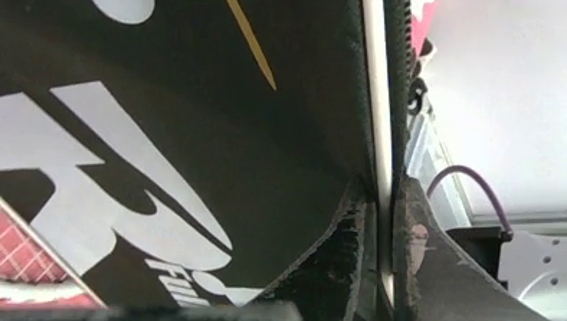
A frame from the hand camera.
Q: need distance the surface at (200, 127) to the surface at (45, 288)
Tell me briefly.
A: Between the surface at (200, 127) and the surface at (45, 288), the distance is 16 centimeters.
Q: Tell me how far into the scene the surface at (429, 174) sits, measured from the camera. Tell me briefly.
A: Relative to the camera, the surface at (429, 174) sits at a depth of 76 centimeters.
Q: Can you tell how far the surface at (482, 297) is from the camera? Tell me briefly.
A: Relative to the camera, the surface at (482, 297) sits at a depth of 8 centimeters.
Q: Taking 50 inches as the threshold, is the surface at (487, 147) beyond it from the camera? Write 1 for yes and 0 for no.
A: 0
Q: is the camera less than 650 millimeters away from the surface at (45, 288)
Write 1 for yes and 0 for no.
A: 1
